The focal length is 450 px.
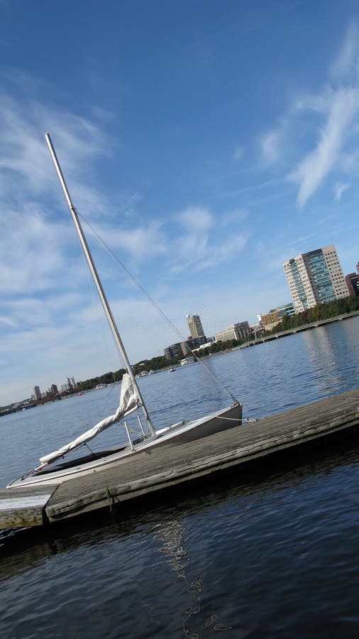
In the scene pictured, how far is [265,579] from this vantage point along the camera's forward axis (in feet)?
28.5

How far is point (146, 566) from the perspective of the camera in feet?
36.0

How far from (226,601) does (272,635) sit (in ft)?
4.67

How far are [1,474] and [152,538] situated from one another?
100 ft

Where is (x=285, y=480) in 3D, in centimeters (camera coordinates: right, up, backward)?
(332, -502, -1413)

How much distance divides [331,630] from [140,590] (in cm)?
446

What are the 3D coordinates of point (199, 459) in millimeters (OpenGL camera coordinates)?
(695, -4795, -15547)

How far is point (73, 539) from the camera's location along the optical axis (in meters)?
14.7

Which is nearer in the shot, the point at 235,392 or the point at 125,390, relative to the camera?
the point at 125,390

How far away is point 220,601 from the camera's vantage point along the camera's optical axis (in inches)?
330

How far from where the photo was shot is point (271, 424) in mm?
18125

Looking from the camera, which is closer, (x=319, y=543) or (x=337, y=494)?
(x=319, y=543)

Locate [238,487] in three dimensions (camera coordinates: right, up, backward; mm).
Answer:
(1900, -5446, -14672)

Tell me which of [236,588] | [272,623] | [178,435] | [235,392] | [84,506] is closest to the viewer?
[272,623]

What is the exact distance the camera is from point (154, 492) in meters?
15.8

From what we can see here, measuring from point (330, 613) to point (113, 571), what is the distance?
5.94 m

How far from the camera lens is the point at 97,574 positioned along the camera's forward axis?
37.3 feet

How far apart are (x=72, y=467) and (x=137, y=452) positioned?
3325 mm

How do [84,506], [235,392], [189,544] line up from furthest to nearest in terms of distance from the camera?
[235,392] → [84,506] → [189,544]

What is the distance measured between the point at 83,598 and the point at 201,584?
9.84ft

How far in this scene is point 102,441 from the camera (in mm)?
41344

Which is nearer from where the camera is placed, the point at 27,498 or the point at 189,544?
the point at 189,544

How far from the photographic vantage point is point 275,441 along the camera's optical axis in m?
15.5
